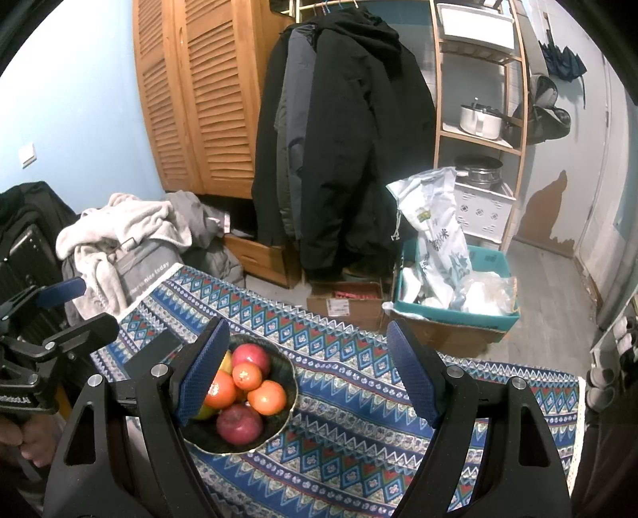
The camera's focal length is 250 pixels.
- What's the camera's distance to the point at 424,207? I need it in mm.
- I'd estimate 521 mm.
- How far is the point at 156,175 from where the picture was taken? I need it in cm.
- About 109.5 cm from the camera.
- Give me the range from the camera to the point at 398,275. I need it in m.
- Around 0.634 m.
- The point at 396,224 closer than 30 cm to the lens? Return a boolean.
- False
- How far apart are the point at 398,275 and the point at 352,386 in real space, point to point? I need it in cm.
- My estimate is 35.5 cm.
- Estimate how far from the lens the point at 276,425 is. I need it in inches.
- Close to 12.2 in.
